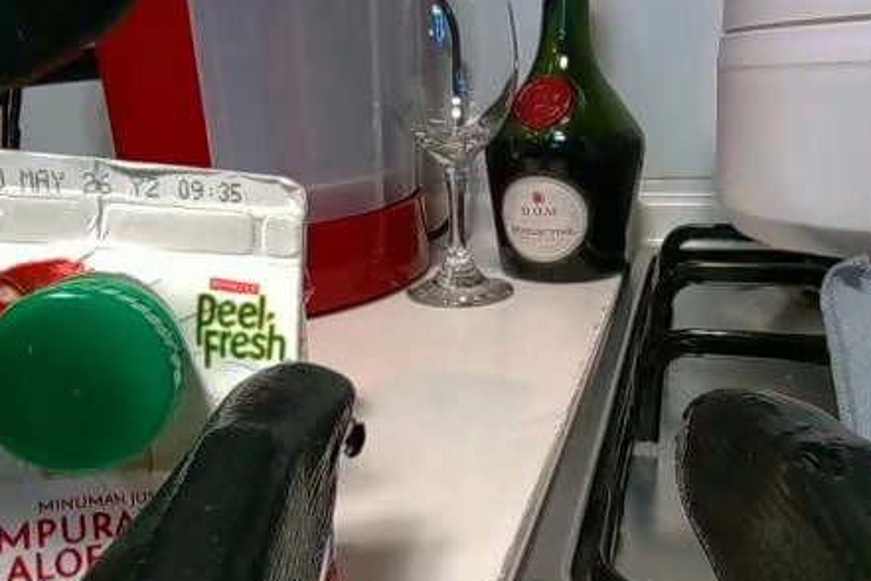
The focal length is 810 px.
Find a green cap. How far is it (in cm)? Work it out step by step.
Location: (79, 368)
Endpoints: (38, 293), (124, 465)
Apparent size = sqrt((124 - 38)**2 + (465 - 293)**2) = 192 px
Actual size ~ 2.8 cm
Distance = focal length * actual size / apparent size = 810 * 2.8 / 192 = 11.8 cm
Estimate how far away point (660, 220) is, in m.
0.574
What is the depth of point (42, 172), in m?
0.128
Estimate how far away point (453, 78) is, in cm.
48.8
